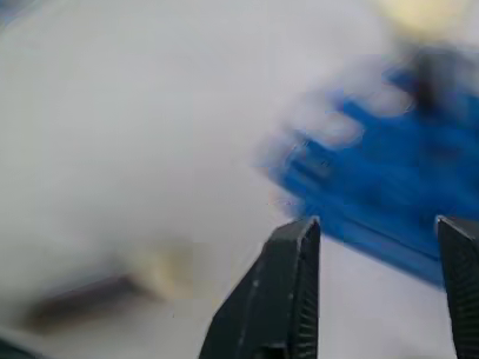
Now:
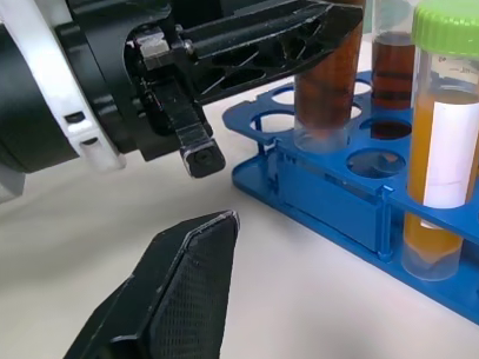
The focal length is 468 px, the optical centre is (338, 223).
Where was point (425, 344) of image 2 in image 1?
out of view
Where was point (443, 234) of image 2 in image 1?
out of view
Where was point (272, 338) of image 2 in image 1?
out of view
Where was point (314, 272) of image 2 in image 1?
[389, 289]
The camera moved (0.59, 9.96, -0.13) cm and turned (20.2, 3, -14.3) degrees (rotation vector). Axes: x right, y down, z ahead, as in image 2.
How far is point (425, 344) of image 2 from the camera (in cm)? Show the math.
Match in image 1: out of view, so can't triangulate
Depth by eye ≈ 19.1 cm
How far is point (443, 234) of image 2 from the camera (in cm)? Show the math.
Match in image 1: out of view, so can't triangulate
Depth by eye ≈ 20.1 cm
